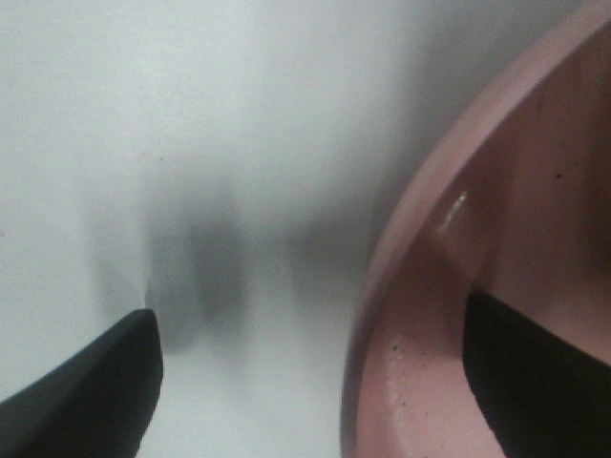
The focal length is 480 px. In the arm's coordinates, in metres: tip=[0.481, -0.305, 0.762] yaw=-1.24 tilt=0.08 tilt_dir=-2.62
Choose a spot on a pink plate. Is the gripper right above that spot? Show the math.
Pink plate: at (383, 268)
Where the gripper would land: (306, 320)
Gap right in the image ≈ 0.019 m
Gap up in the image ≈ 0.020 m
Image right, in the arm's axes = (cos(yaw), sin(yaw)) = (cos(-1.24), sin(-1.24)) = (0.325, -0.946)
Image up, in the arm's axes = (-sin(yaw), cos(yaw)) = (0.946, 0.325)
Move = gap right × image right + gap up × image up = 0.019 × (0.325, -0.946) + 0.020 × (0.946, 0.325) = (0.025, -0.011) m
Goal = tip + move = (0.481, -0.305) + (0.025, -0.011) = (0.506, -0.316) m
Length of the move = √(0.025² + (-0.011)²) = 0.027 m
Lined up (within 0.02 m)? 0.027 ≥ 0.02, so no
